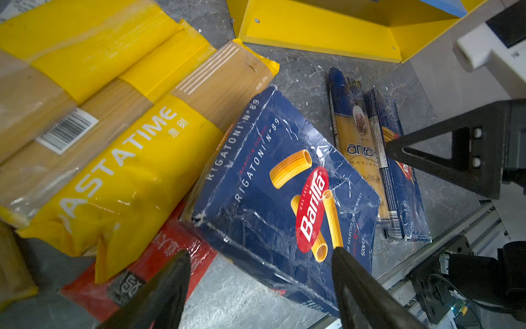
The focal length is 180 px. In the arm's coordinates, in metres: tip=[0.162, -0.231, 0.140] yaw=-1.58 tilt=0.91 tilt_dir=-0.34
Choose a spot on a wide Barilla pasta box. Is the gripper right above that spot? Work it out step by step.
Wide Barilla pasta box: pixel (284, 185)
Spot straight below the gripper: (239, 254)
Offset right in the image ≈ 0.045 m
Offset up in the image ≈ 0.052 m
Image right, in the arm's axes = (cos(yaw), sin(yaw)) = (cos(-1.58), sin(-1.58)) = (-0.009, -1.000)
Image up, in the arm's axes = (-sin(yaw), cos(yaw)) = (1.000, -0.009)
Move = offset right · image right + offset up · image up = 0.045 · (-0.009, -1.000) + 0.052 · (1.000, -0.009) = (0.052, -0.045) m
Target = tip + move = (0.162, -0.231) + (0.052, -0.045) = (0.214, -0.276) m
Length of the move = √(0.052² + (-0.045)²) = 0.069 m
Lined up (within 0.02 m)? 0.069 ≥ 0.02, so no
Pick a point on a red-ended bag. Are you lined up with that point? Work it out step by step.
Red-ended bag: pixel (159, 256)
Spot straight below the gripper: (239, 254)
Offset right in the image ≈ -0.054 m
Offset up in the image ≈ -0.004 m
Image right, in the arm's axes = (cos(yaw), sin(yaw)) = (cos(-1.58), sin(-1.58)) = (-0.009, -1.000)
Image up, in the arm's axes = (-sin(yaw), cos(yaw)) = (1.000, -0.009)
Move = offset right · image right + offset up · image up = -0.054 · (-0.009, -1.000) + (-0.004) · (1.000, -0.009) = (-0.004, 0.054) m
Target = tip + move = (0.162, -0.231) + (-0.004, 0.054) = (0.158, -0.177) m
Length of the move = √((-0.004)² + 0.054²) = 0.054 m
Lined up (within 0.02 m)? 0.054 ≥ 0.02, so no
